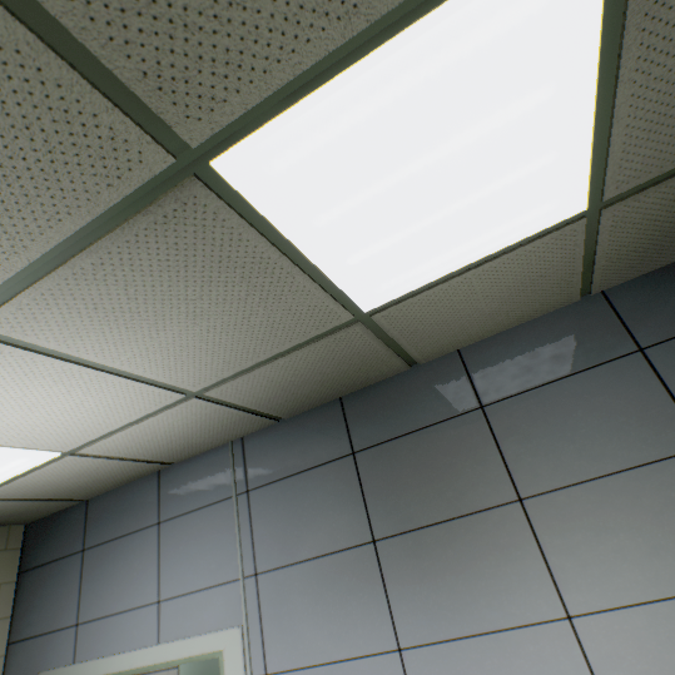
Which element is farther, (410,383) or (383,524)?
(410,383)

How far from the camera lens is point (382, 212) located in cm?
127

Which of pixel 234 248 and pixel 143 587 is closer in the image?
pixel 234 248

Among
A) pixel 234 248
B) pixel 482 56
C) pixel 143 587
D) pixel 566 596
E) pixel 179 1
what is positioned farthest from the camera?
pixel 143 587

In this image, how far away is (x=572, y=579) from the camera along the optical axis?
1772 mm

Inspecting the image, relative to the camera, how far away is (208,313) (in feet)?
5.06

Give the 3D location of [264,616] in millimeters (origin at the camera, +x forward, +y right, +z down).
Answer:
(2382, -417, 1622)

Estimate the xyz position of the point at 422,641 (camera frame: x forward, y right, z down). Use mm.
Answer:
(1966, 418, 1476)

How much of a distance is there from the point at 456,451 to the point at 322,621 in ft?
3.87

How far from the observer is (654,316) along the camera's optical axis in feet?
6.40

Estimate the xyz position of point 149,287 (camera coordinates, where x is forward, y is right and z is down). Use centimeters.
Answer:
(135, -62, -17)

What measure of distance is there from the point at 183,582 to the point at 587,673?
2.32 m

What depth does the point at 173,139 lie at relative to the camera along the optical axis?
942 mm

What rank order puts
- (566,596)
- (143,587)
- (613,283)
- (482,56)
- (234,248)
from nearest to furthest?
(482,56) < (234,248) < (566,596) < (613,283) < (143,587)

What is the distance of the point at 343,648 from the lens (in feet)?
6.97

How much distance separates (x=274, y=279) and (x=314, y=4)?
0.84m

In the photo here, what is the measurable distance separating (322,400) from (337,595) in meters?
1.08

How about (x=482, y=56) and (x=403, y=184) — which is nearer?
(x=482, y=56)

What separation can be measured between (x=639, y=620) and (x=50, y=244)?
2519 millimetres

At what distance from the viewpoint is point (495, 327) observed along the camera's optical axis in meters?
2.21

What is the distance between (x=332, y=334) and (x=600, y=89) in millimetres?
1297

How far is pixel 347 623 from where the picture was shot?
2.16 meters

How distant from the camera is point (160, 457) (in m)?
2.91
